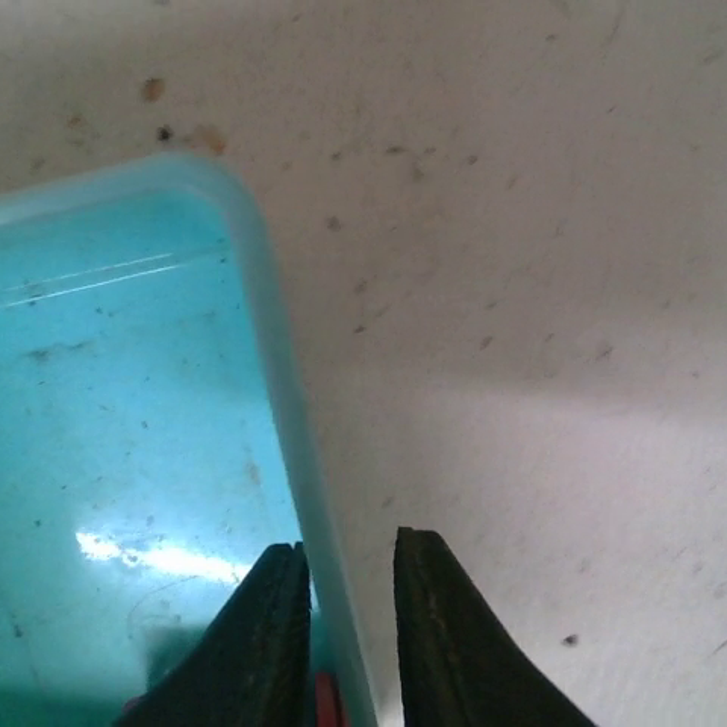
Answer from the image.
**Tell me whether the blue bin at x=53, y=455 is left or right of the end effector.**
left

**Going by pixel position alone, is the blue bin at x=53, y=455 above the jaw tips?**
yes

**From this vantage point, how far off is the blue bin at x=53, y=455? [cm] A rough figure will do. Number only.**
13

